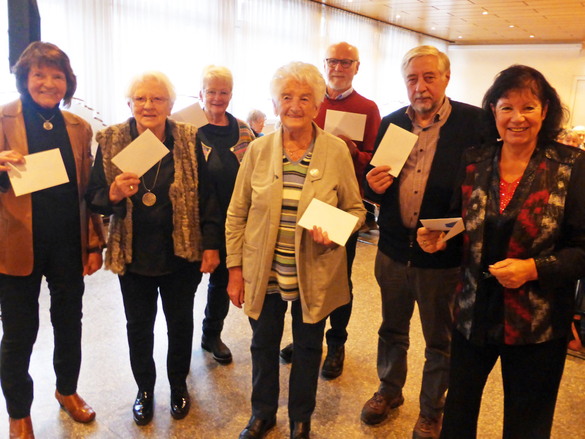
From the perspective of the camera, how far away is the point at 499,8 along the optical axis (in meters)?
7.81

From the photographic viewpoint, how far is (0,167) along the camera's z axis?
166cm

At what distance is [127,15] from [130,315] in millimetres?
4563

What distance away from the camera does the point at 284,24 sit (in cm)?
767

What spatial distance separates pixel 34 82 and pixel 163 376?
5.25 ft

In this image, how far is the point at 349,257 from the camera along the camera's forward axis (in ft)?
7.54

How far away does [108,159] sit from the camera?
1.85 meters

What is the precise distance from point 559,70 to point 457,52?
9.25ft

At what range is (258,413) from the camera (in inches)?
78.0

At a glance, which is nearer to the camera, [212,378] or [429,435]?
[429,435]

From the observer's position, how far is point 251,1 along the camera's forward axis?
6.97 metres

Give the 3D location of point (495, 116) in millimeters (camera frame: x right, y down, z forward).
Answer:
(652, -331, 1459)

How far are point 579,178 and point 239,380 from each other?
191 cm

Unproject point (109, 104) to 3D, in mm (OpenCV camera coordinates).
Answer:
(-2116, -1330, 5293)

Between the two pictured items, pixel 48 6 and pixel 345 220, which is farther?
pixel 48 6

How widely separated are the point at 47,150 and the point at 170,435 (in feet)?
4.36

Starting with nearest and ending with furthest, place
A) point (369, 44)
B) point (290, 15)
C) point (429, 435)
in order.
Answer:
point (429, 435), point (290, 15), point (369, 44)

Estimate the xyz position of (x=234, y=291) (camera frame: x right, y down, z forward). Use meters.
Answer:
(-0.24, 0.30, 1.88)

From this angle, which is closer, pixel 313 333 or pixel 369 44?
pixel 313 333

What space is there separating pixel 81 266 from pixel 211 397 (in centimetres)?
93

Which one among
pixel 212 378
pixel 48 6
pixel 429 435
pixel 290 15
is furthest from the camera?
pixel 290 15

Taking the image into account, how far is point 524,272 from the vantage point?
4.31ft

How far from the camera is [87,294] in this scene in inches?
140
